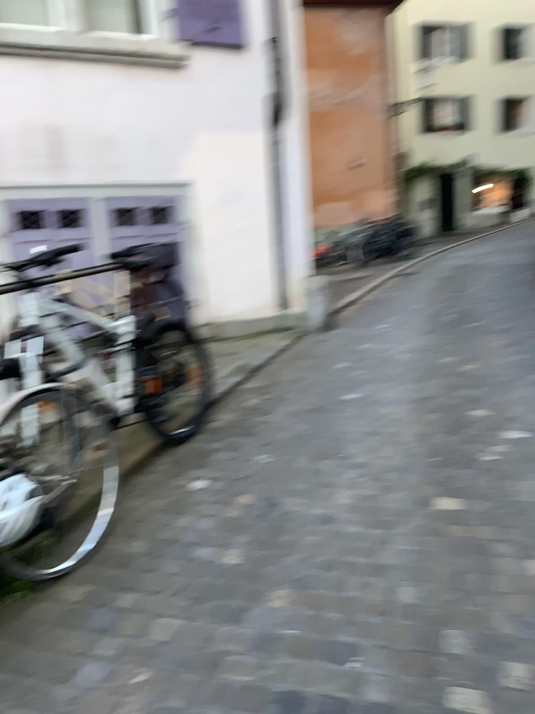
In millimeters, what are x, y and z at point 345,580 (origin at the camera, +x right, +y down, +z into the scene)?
(280, 815, 2096)

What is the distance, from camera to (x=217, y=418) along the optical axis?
3.85 meters

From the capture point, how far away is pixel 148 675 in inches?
67.0

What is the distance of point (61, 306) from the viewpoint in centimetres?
261

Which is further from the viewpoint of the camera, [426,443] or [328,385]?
[328,385]

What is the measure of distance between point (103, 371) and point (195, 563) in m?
1.04

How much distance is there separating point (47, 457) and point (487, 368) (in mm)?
3438

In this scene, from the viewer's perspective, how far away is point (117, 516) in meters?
2.62

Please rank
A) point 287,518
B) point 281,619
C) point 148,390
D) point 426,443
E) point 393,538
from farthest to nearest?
point 426,443 > point 148,390 > point 287,518 > point 393,538 > point 281,619

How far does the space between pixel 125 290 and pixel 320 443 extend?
4.47ft

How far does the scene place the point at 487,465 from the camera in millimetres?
2945

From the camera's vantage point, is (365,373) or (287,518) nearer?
(287,518)

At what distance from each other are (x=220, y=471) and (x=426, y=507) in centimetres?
105

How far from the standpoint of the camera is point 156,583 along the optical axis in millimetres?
2139

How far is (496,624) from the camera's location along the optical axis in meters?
1.82

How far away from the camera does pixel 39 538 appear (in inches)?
94.1

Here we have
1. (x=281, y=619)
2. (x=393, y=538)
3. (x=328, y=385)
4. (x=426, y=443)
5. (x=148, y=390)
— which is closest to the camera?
(x=281, y=619)

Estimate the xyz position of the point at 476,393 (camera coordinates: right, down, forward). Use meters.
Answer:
(1.42, 0.30, 4.02)

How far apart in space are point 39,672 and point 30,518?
570 millimetres

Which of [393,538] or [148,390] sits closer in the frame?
[393,538]

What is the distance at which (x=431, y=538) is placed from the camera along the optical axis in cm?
232

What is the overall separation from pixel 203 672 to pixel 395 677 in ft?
1.77

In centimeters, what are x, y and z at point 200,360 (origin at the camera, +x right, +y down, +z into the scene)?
(-40, 7, 364)
